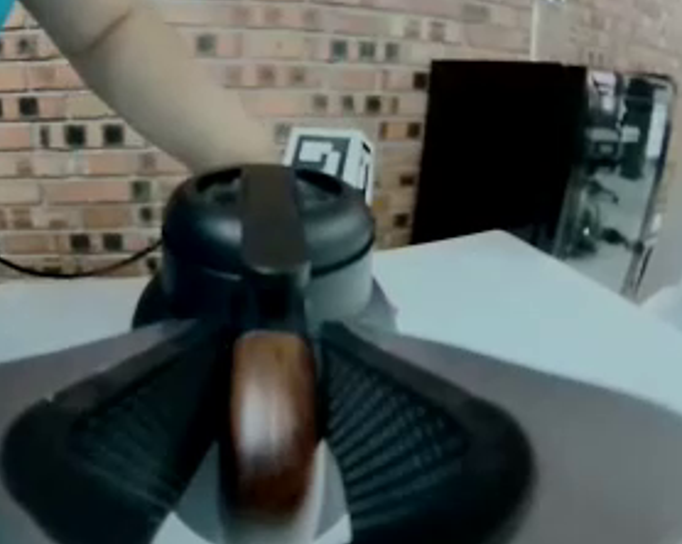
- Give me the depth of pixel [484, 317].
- 46.7cm
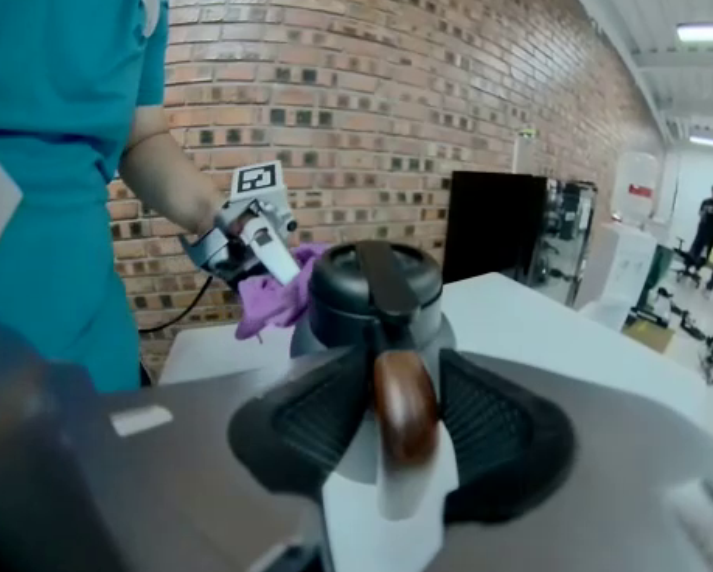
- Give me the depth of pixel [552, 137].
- 81.0cm
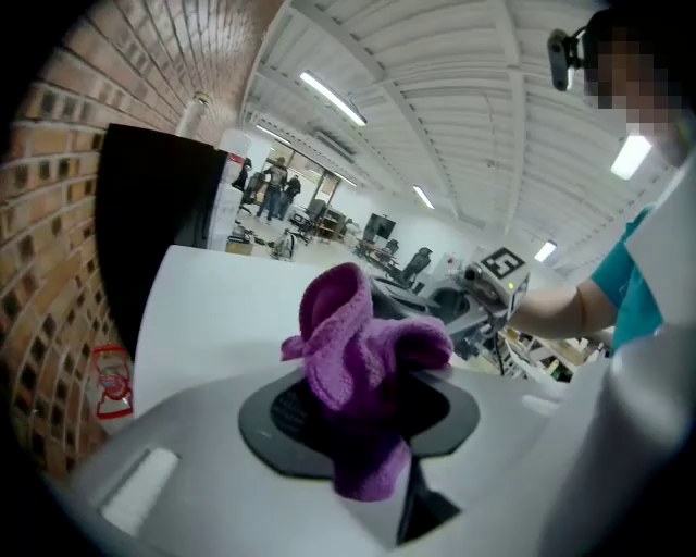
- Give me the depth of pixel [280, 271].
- 56.3cm
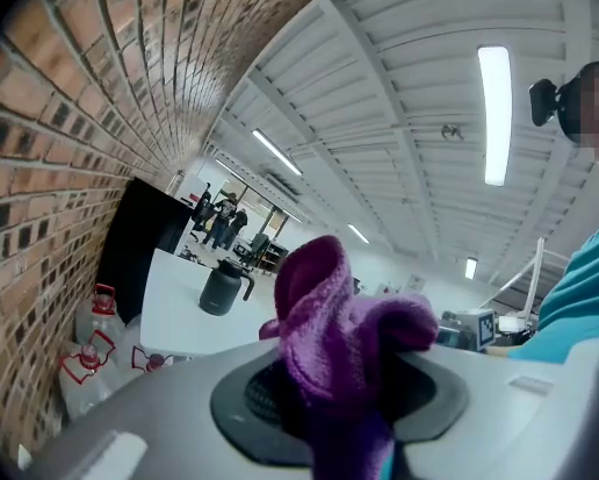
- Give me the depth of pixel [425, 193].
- 220.2cm
